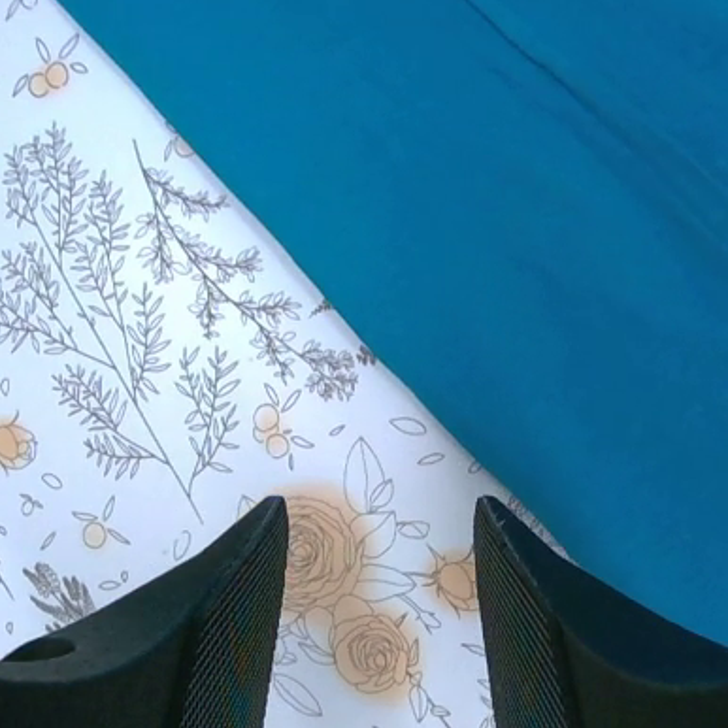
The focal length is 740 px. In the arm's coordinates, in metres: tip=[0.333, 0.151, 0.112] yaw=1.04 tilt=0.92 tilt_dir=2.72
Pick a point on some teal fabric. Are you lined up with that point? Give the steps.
Teal fabric: at (651, 227)
Where the gripper would land, going straight down: (425, 488)
Offset right in the picture ≈ 0.072 m
Offset up in the picture ≈ 0.084 m
Picture right, in the arm's axes = (cos(yaw), sin(yaw)) = (cos(1.04), sin(1.04)) = (0.506, 0.862)
Picture up, in the arm's axes = (-sin(yaw), cos(yaw)) = (-0.862, 0.506)
Move = offset right · picture right + offset up · picture up = 0.072 · (0.506, 0.862) + 0.084 · (-0.862, 0.506) = (-0.036, 0.105) m
New position = tip + move = (0.333, 0.151) + (-0.036, 0.105) = (0.297, 0.256) m
Distance to move = √((-0.036)² + 0.105²) = 0.111 m
Lined up (within 0.02 m)? 0.111 ≥ 0.02, so no
